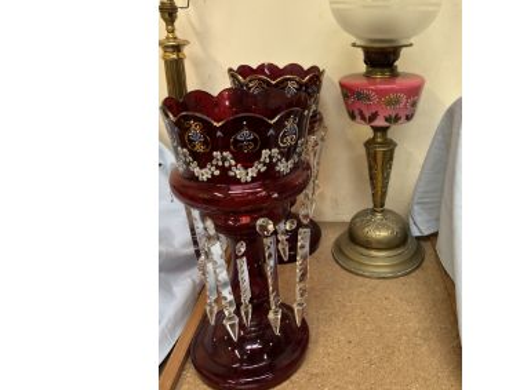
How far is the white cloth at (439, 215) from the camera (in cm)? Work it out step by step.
Edge pixels: (459, 97), (459, 331)
True size ≈ 39.1 cm
Size in pixels = 331 - 97 = 234 px
Focal length ≈ 490 px
Distance from the camera = focal length * true size / size in pixels = 490 * 39.1 / 234 = 81.9 cm
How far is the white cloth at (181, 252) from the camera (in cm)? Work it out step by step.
Edge pixels: (163, 143), (163, 362)
True size ≈ 33.8 cm
Size in pixels = 362 - 143 = 219 px
Distance from the camera = focal length * true size / size in pixels = 490 * 33.8 / 219 = 75.6 cm
